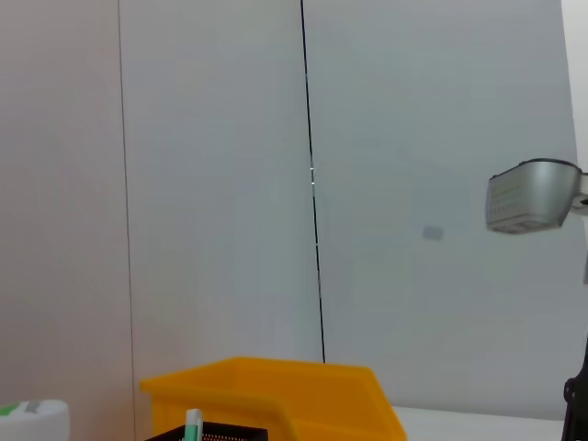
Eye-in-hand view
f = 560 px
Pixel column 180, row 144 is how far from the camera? 70 cm
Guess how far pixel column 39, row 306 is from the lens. 52 cm
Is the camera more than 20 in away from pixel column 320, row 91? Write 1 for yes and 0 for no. 1
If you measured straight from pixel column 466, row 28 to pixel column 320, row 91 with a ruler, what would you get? 25 cm
